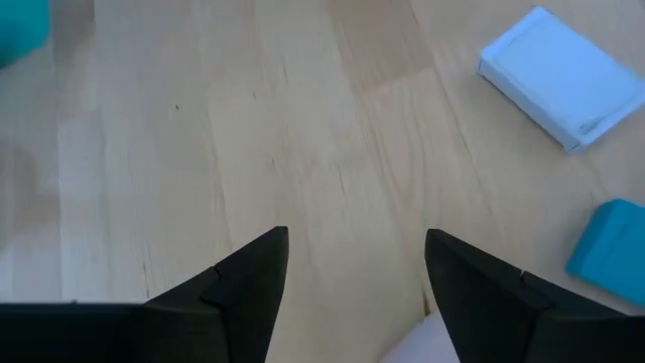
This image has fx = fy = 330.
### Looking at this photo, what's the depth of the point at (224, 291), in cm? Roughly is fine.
6

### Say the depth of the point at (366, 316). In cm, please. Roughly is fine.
16

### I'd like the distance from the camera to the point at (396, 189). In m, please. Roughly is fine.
0.17

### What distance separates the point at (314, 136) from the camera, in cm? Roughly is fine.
19

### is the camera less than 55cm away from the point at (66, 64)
Yes

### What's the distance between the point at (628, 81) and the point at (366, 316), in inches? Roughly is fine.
6

